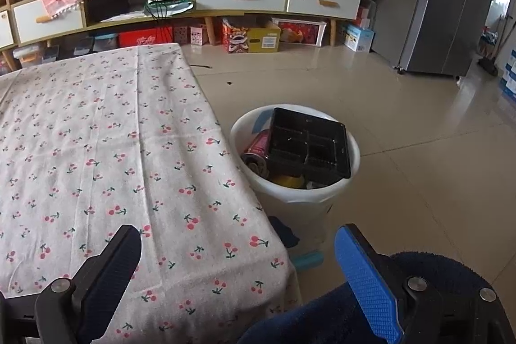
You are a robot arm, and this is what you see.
Moving the white bin seen at (303, 211) toward the black tray seen at (308, 146): up or down, as seen in the picture?
[A] down
[B] up
Answer: [B]
Would a finger opening of 10 in be wide enough for the black tray seen at (308, 146)?
[A] Yes
[B] No
Answer: [A]
